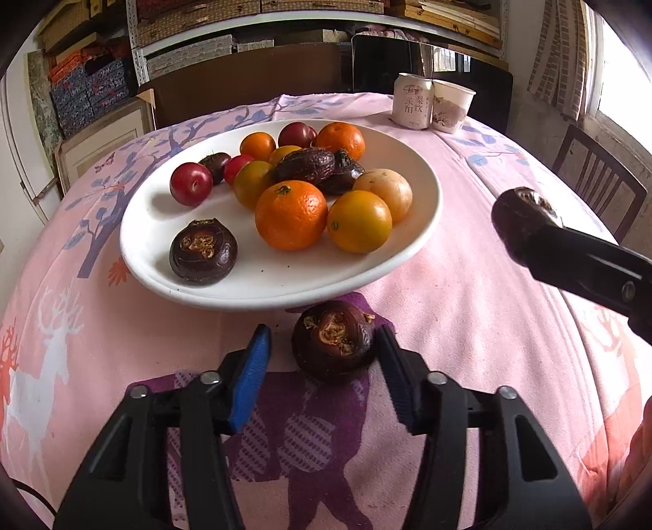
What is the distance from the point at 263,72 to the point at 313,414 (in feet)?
3.680

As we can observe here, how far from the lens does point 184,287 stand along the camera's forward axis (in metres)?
0.121

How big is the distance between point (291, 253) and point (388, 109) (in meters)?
0.415

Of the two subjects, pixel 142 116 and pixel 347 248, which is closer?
pixel 347 248

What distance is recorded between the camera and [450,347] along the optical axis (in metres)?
0.122

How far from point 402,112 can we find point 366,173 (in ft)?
0.841

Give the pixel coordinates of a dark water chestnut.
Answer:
(333, 339)

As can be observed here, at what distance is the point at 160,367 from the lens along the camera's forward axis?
114 millimetres

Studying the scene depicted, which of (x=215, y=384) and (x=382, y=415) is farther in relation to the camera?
(x=382, y=415)

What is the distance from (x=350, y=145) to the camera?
20.2 centimetres

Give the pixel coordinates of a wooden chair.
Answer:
(599, 188)

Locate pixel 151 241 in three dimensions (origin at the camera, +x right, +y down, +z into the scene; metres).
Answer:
(-0.126, -0.020, 0.153)

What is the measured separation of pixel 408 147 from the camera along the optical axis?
0.669 ft

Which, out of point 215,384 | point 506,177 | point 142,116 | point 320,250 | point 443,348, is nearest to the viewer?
point 215,384

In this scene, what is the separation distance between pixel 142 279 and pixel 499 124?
159.1cm

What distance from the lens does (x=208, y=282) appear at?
5.16 inches

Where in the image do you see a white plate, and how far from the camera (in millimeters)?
(155,228), 167 millimeters

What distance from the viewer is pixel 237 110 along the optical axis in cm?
39.2

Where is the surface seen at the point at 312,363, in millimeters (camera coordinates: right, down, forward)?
(-4, 42, 105)

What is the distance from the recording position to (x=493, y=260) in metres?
0.159
